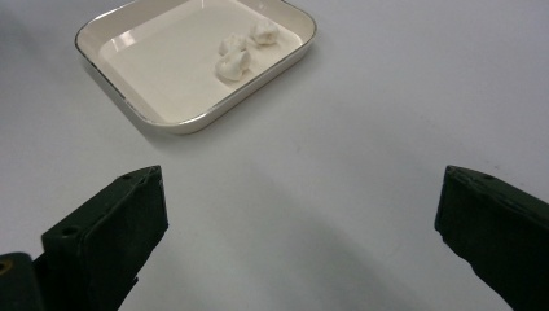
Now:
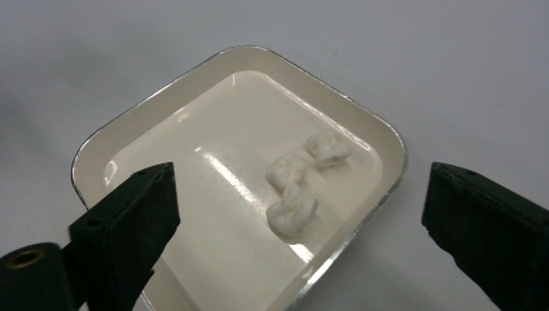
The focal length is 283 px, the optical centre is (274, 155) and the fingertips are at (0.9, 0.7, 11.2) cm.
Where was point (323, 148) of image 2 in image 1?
[259, 28]
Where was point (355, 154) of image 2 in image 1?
[285, 40]
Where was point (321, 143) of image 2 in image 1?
[258, 25]
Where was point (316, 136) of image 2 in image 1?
[256, 23]
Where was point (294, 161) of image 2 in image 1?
[237, 35]
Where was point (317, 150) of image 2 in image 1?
[256, 31]
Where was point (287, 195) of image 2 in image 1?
[229, 52]
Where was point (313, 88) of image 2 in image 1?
out of view
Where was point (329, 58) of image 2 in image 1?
out of view
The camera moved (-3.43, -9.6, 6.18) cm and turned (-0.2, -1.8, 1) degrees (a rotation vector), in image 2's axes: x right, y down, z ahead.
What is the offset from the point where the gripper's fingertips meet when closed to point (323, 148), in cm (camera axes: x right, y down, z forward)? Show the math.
Same point in image 1: (259, 28)
Lens distortion: small
Corrected for the turn = (259, 28) rotated by (0.2, 1.8, -1) degrees = (266, 27)
Parallax in y = 27 - 148 = -121 px
Pixels from centre = 27 - 155 = -128 px
Depth = (focal length × move down - pixels from centre × move ahead) / parallax = (283 × (-9.6) - (-128) × 6.18) / (-121) = (-2716.8 - (-791.04)) / (-121) = -1925.76 / (-121) = 15.9 cm
Right of the camera = (x - centre x) × depth / focal length = (323 - 274) × 15.9 / 283 = 2.8 cm
Down from the camera = (y - centre y) × depth / focal length = (148 - 155) × 15.9 / 283 = -0.4 cm
Offset = (right, down, depth) - fingertips = (2.8, -0.4, 15.9) - (0.9, 0.7, 11.2) = (1.9, -1.1, 4.7) cm
Between the fingers? no
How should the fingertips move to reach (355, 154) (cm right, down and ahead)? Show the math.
Same point in image 1: (285, 40)
Lens distortion: small
Corrected for the turn = (285, 40) rotated by (0.2, 1.8, -1) degrees = (292, 38)
Parallax in y = 38 - 154 = -116 px
Pixels from centre = 38 - 155 = -117 px
Depth = (focal length × move down - pixels from centre × move ahead) / parallax = (283 × (-9.6) - (-117) × 6.18) / (-116) = (-2716.8 - (-723.06)) / (-116) = -1993.74 / (-116) = 17.2 cm
Right of the camera = (x - centre x) × depth / focal length = (355 - 274) × 17.2 / 283 = 4.9 cm
Down from the camera = (y - centre y) × depth / focal length = (154 - 155) × 17.2 / 283 = -0.1 cm
Offset = (right, down, depth) - fingertips = (4.9, -0.1, 17.2) - (0.9, 0.7, 11.2) = (4.0, -0.8, 6.0) cm
Between the fingers? no
